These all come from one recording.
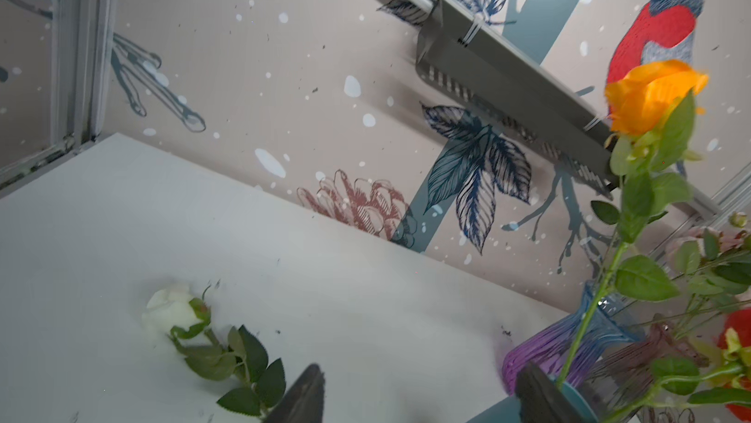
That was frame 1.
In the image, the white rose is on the left.
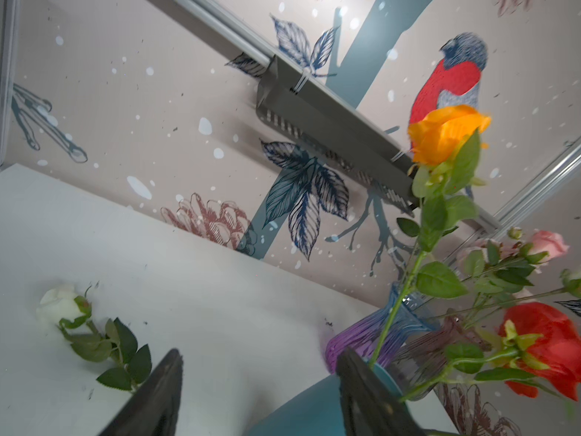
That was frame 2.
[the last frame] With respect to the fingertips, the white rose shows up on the left side of the frame.
